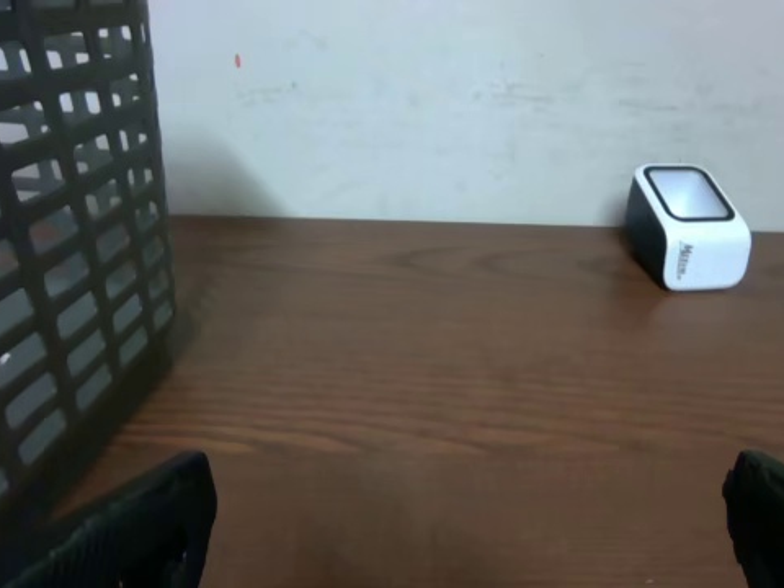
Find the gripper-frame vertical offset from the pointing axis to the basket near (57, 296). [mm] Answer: 36 millimetres down
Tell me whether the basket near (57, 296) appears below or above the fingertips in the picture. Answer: Above
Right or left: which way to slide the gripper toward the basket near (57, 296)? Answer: Left
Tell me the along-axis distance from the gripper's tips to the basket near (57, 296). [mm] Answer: 147 millimetres
